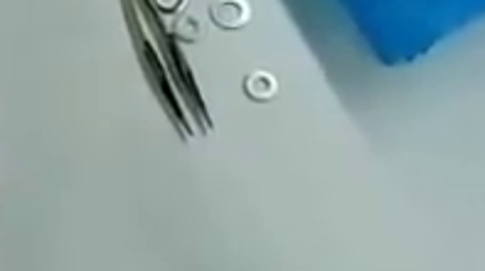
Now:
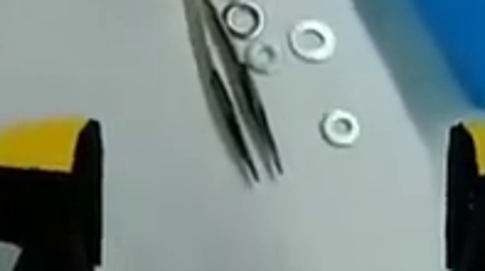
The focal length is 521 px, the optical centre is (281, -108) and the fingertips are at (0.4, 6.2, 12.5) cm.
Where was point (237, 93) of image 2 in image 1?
[168, 61]
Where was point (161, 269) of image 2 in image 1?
[107, 226]
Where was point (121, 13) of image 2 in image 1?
[60, 0]
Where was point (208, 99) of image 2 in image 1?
[143, 68]
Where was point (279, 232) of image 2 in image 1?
[211, 183]
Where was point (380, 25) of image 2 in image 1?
out of view
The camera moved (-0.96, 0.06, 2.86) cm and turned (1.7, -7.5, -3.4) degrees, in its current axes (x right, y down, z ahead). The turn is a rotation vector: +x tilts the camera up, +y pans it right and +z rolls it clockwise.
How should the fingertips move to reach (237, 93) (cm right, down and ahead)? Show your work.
Same point in image 1: (168, 61)
Lens distortion: large, but it has little effect on this depth
Corrected for the turn = (168, 61) rotated by (-1.7, 7.5, 3.4) degrees = (227, 70)
Parallax in y = 70 - 93 = -23 px
Pixels from centre = 70 - (-108) = 178 px
Depth = (focal length * move down - pixels from centre * move ahead) / parallax = (521 * 0.06 - 178 * 2.86) / (-23) = (31.26 - 509.08) / (-23) = -477.82 / (-23) = 20.8 cm
Right of the camera ~ -1.9 cm
Down from the camera ~ 8.5 cm
From the fingertips = (right, down, depth) - fingertips = (-1.9, 8.5, 20.8) - (0.4, 6.2, 12.5) = (-2.3, 2.3, 8.3) cm
If I closed now, would that point be between the fingertips? no
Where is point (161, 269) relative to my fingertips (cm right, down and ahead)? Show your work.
Same point in image 1: (107, 226)
Lens distortion: too large to triangulate
Depth by eye ~ 14.2 cm
Right of the camera ~ -4.1 cm
Down from the camera ~ 13.0 cm
From the fingertips = (right, down, depth) - fingertips = (-4.1, 13.0, 14.2) - (0.4, 6.2, 12.5) = (-4.5, 6.8, 1.7) cm
If I closed now, would that point be between the fingertips? no
